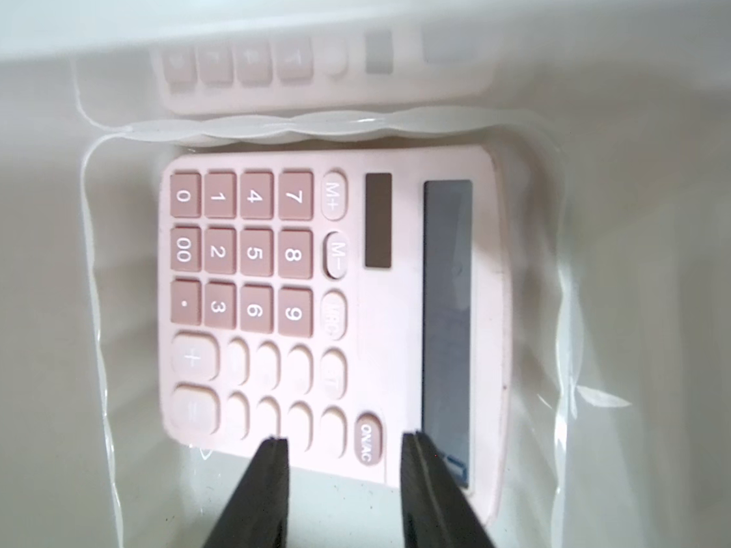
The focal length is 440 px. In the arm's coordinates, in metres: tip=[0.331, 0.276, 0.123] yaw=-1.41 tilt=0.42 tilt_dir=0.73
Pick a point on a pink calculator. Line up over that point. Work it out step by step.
Pink calculator: pixel (335, 272)
Going straight down, the gripper lands at: (387, 335)
Gap right in the picture ≈ -0.021 m
Gap up in the picture ≈ 0.021 m
Picture right, in the arm's axes = (cos(yaw), sin(yaw)) = (cos(-1.41), sin(-1.41)) = (0.160, -0.987)
Picture up, in the arm's axes = (-sin(yaw), cos(yaw)) = (0.987, 0.160)
Move = gap right × picture right + gap up × picture up = -0.021 × (0.160, -0.987) + 0.021 × (0.987, 0.160) = (0.017, 0.024) m
New position = tip + move = (0.331, 0.276) + (0.017, 0.024) = (0.348, 0.300) m
Length of the move = √(0.017² + 0.024²) = 0.029 m
Lined up before the move (within 0.02 m)? 0.029 ≥ 0.02, so no
